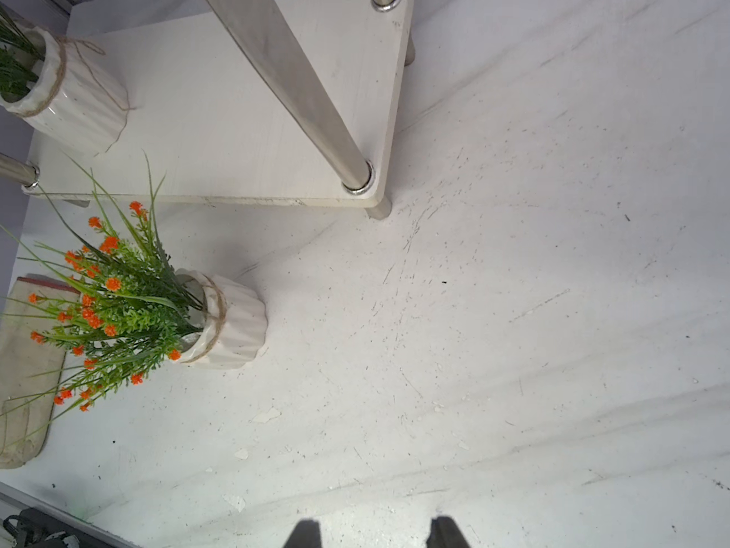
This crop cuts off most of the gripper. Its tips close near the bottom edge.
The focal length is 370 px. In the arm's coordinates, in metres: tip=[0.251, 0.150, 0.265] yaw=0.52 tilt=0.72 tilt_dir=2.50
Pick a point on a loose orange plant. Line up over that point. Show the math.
Loose orange plant: at (145, 311)
Where the gripper would land: (468, 442)
Error right in the image ≈ -0.215 m
Error up in the image ≈ 0.092 m
Image right, in the arm's axes = (cos(yaw), sin(yaw)) = (cos(0.52), sin(0.52)) = (0.868, 0.497)
Image up, in the arm's axes = (-sin(yaw), cos(yaw)) = (-0.497, 0.868)
Move = error right * image right + error up * image up = -0.215 * (0.868, 0.497) + 0.092 * (-0.497, 0.868) = (-0.232, -0.027) m
Goal = tip + move = (0.251, 0.150) + (-0.232, -0.027) = (0.019, 0.123) m
Length of the move = sqrt((-0.232)^2 + (-0.027)^2) = 0.234 m
Already lined up (within 0.02 m)? 0.234 >= 0.02, so no
